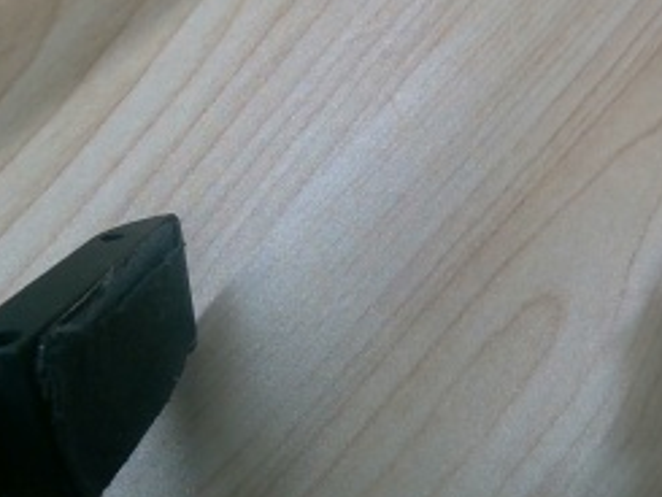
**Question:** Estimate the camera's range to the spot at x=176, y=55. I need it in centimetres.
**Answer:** Looks like 12.8 centimetres.

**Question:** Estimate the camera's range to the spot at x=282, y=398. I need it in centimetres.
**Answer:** Looks like 9.6 centimetres.

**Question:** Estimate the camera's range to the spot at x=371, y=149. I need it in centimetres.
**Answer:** Looks like 11.3 centimetres.

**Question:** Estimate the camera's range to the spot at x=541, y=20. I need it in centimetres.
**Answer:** Looks like 12.2 centimetres.

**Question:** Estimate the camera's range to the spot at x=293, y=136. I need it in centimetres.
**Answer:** Looks like 11.6 centimetres.

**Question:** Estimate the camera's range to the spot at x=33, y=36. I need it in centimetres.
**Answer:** Looks like 13.4 centimetres.

